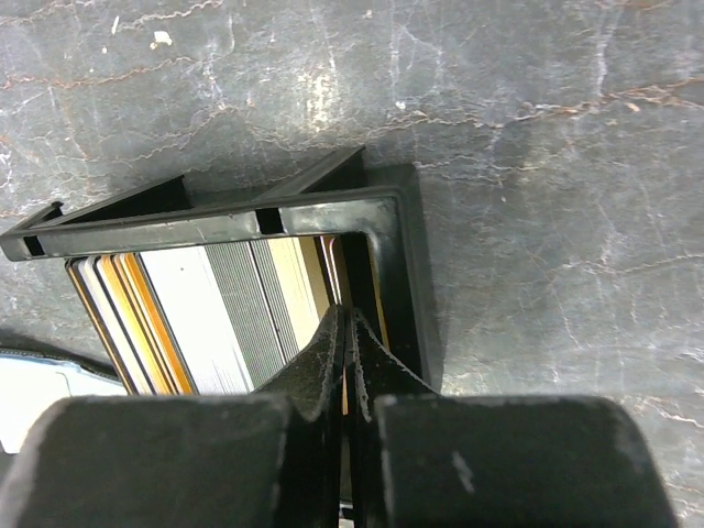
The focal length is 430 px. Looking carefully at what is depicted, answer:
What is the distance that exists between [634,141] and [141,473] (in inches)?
6.86

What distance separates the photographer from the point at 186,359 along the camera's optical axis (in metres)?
0.177

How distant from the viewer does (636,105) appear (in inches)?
5.67

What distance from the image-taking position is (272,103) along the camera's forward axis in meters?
0.180

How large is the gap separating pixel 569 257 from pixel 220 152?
0.157 metres

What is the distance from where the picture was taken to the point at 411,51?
6.16 inches

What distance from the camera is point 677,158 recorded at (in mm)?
147

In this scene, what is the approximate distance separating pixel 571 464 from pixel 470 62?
0.500ft

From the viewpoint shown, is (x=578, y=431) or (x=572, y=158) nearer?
(x=578, y=431)

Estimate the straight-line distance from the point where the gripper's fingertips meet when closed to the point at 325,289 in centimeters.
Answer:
1.2

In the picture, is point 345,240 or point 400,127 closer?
point 345,240

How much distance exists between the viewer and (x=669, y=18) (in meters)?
0.132

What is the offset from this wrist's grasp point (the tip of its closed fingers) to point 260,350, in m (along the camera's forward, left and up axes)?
(0.017, 0.033, -0.015)

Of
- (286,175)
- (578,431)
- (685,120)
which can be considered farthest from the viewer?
(286,175)

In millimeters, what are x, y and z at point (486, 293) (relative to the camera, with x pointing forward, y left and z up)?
(189, -60, -12)

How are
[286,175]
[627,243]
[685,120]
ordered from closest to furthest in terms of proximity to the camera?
[685,120] < [627,243] < [286,175]

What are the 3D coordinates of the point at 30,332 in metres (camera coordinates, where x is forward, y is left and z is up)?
(0.299, 0.225, -0.047)

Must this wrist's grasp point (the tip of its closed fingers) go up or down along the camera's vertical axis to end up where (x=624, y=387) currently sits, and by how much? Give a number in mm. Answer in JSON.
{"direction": "down", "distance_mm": 37}

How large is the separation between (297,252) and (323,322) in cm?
2.7

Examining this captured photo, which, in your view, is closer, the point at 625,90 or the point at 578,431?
the point at 578,431

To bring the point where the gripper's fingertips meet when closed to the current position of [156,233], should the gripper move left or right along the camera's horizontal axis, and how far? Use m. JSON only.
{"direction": "left", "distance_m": 0.056}

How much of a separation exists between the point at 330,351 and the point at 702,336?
16.1cm

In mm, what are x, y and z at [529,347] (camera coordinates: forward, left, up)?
(194, -81, -37)

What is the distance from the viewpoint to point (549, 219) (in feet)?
0.551

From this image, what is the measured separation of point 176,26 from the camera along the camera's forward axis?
0.177 m

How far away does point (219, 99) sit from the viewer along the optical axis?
0.186 metres

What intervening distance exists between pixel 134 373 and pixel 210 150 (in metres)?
0.105
